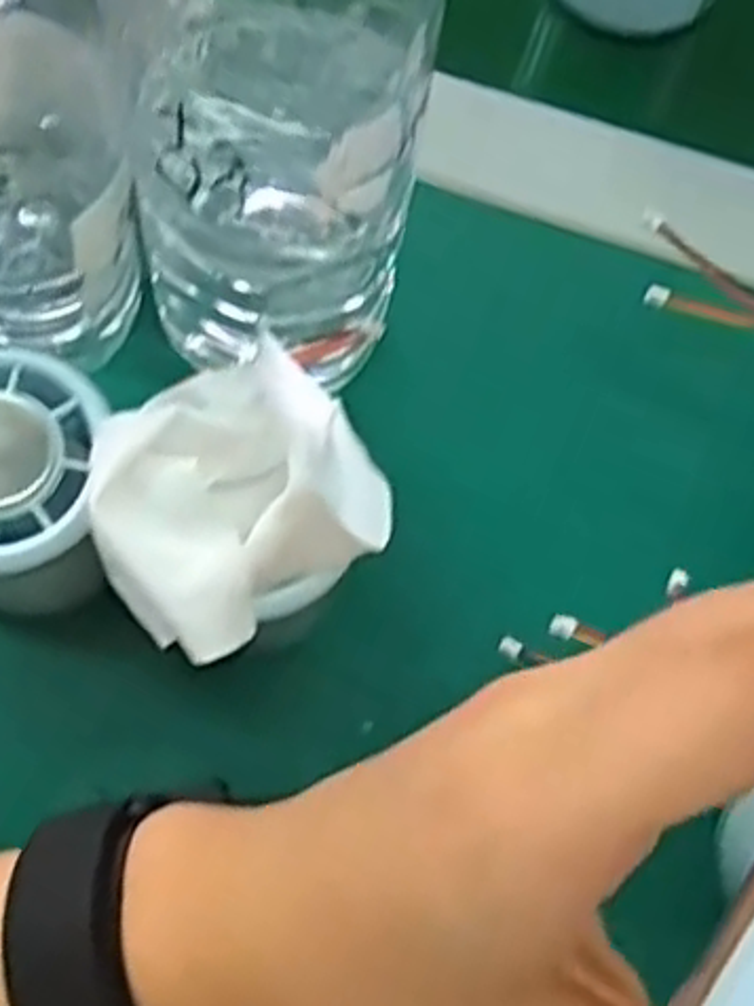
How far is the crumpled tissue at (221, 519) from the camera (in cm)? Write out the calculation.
Edges: (106, 576), (352, 425)
Physical size: about 6.4 cm
Apparent size = sqrt((352 - 106)^2 + (576 - 425)^2) = 289 px
Focal length: about 1180 px
Distance = focal length * physical size / apparent size = 1180 * 6.4 / 289 = 26.1 cm
